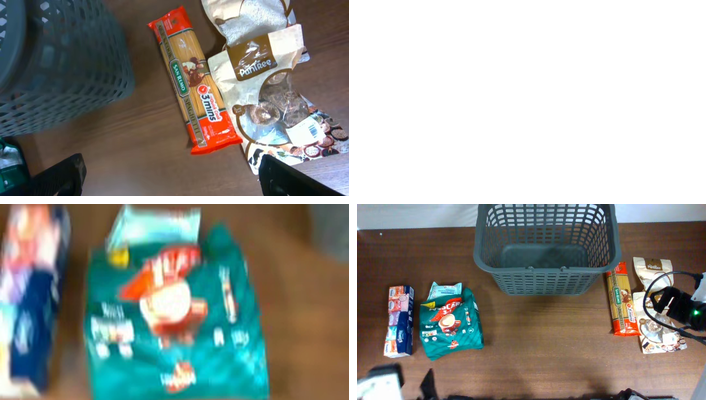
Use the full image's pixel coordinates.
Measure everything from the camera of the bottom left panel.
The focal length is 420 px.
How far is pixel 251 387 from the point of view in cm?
46.0

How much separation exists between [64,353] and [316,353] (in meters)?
0.317

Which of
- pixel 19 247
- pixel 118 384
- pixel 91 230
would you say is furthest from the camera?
pixel 91 230

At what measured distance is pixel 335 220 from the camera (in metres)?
0.501

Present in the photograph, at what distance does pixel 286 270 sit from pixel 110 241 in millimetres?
246

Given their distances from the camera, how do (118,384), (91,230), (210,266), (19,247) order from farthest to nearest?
(91,230), (19,247), (210,266), (118,384)

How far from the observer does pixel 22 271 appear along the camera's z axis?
0.532 metres

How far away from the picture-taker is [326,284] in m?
0.566

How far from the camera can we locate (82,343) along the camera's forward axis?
545mm

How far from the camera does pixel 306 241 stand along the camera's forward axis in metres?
0.604

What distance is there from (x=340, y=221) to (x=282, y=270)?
4.32 inches

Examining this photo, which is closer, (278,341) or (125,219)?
(278,341)

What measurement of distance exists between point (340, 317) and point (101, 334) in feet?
0.997

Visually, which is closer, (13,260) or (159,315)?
(159,315)

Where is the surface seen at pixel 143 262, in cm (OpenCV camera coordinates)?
(-3.9, -4.8, 52.0)

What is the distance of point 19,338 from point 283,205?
422 mm

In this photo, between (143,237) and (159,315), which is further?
(143,237)

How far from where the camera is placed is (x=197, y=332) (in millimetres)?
463

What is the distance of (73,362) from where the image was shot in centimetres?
53.2

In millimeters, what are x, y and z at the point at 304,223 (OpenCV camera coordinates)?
(190, -116, 620)

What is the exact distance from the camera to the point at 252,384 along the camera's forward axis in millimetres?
458

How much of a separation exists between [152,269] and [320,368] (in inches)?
9.29

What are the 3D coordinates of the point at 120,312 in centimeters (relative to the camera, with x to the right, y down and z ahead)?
(-6.1, 1.2, 47.5)
